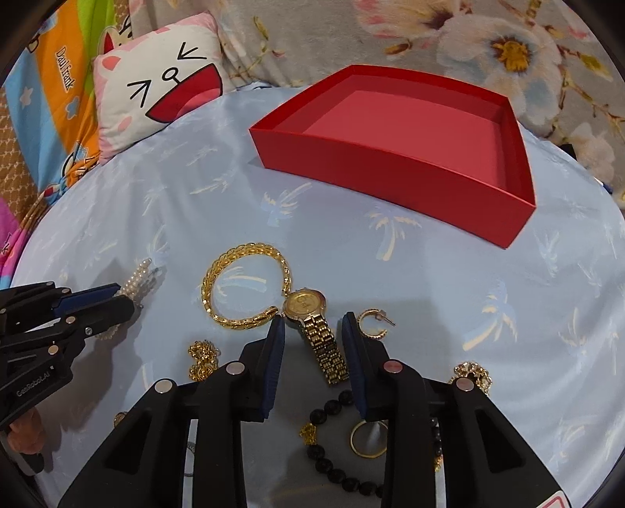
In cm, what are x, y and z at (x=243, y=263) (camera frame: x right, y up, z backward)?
(-4.8, -0.1, -15.9)

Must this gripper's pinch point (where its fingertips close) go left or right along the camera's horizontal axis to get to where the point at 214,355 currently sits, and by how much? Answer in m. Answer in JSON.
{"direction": "left", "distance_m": 0.057}

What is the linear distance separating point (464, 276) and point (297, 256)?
0.11m

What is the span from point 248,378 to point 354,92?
0.40 metres

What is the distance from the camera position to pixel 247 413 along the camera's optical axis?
0.210 ft

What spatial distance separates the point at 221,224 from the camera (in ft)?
0.61

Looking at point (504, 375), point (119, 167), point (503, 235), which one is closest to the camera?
point (504, 375)

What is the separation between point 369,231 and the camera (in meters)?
0.17

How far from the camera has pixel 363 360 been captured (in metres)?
0.08

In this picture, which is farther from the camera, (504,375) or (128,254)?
(128,254)

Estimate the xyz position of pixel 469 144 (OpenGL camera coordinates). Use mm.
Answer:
(177, 135, -210)

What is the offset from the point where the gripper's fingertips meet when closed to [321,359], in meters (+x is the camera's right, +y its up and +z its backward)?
(0.002, -0.010, 0.019)

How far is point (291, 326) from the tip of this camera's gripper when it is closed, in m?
0.01

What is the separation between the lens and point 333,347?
0.11 metres

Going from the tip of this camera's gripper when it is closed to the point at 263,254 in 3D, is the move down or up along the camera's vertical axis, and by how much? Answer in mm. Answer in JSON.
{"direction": "up", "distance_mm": 42}

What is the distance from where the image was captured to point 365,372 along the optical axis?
7.8 cm

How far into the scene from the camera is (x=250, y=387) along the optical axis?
0.236 feet

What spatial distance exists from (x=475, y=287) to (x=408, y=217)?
0.07 m

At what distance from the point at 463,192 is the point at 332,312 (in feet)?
0.38

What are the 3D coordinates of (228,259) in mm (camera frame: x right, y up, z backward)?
(-59, 2, -160)

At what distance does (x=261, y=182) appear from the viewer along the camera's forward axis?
0.708 ft

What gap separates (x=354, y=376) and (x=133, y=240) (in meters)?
0.23

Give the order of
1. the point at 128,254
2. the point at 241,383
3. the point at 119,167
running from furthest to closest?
1. the point at 119,167
2. the point at 128,254
3. the point at 241,383

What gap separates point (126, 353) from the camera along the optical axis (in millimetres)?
119

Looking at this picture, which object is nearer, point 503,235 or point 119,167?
point 503,235

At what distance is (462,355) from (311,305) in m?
0.09

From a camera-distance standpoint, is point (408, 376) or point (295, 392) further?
point (295, 392)
